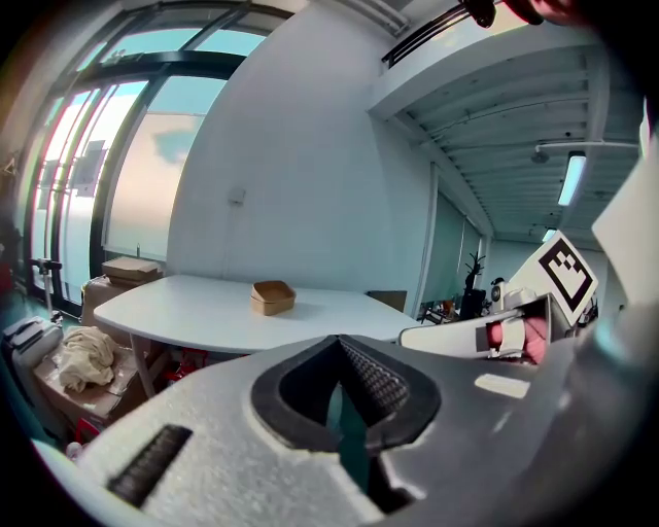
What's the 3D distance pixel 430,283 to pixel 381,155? 2.02 metres.
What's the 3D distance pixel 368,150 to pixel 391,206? 0.56 metres.
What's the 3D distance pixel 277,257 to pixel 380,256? 0.91 metres.
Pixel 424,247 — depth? 1.76 metres.
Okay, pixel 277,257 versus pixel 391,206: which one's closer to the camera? Pixel 277,257.
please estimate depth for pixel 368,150 1.19 metres.
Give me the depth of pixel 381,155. 1.26 metres.
